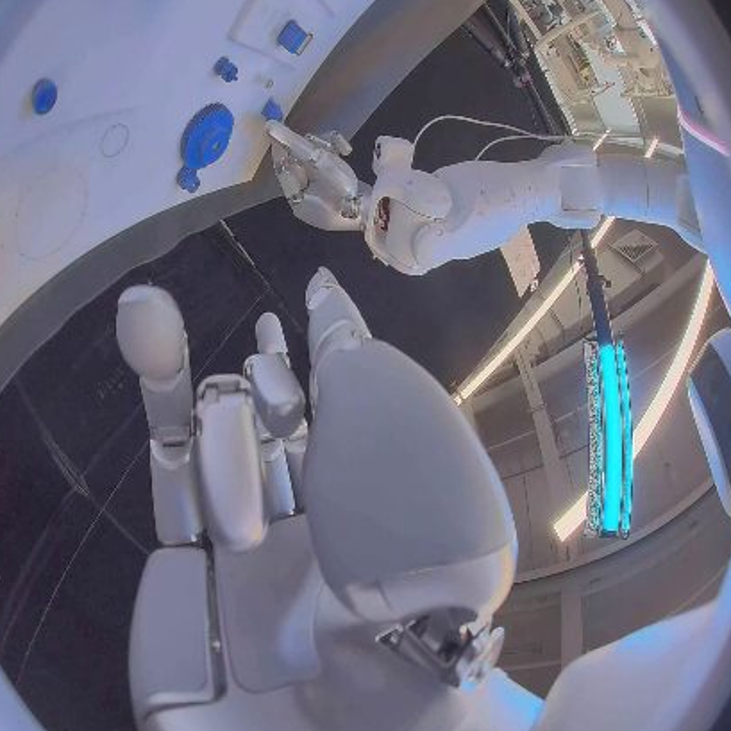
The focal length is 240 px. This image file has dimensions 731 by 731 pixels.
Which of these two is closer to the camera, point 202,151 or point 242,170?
point 202,151

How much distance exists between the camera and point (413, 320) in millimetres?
1137

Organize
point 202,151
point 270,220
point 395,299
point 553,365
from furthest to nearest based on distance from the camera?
point 553,365 > point 395,299 > point 270,220 > point 202,151

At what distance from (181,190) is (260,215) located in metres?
0.758

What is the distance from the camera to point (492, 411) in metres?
3.024

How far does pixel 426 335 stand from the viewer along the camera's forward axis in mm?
1171

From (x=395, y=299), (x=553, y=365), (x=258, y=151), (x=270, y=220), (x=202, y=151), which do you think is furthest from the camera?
(x=553, y=365)

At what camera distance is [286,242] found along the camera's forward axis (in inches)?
36.19

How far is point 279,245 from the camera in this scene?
0.922 metres

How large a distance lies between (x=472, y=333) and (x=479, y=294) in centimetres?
16.8

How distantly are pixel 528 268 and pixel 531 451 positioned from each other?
2.034 m

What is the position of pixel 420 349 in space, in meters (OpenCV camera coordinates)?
(0.276, -0.064, 1.192)

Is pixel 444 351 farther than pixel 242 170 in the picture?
Yes

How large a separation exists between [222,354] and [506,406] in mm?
3212

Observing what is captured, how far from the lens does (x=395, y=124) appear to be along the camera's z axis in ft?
2.024

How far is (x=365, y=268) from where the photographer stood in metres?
1.026

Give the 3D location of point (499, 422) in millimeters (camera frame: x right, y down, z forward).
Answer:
(1762, 589, 2888)

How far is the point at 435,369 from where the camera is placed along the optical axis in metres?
1.228

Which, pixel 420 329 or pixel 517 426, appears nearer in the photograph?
pixel 420 329

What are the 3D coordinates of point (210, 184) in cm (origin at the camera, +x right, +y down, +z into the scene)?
(-20.0, -19.4, 24.2)

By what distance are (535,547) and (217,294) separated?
3.163 m

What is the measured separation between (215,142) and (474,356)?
1317mm

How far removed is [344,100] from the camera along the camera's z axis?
0.367 m
